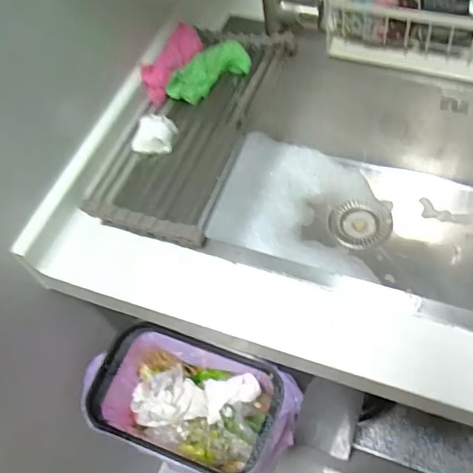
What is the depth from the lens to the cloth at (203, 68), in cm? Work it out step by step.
Edges: (168, 96), (245, 49)
Actual span parallel to the image plane ≈ 13.3 cm
Apparent span = √((245 - 168)² + (96 - 49)²) = 90 px
Focal length ≈ 510 px
Distance = focal length × actual span / apparent span = 510 × 13.3 / 90 = 75.4 cm
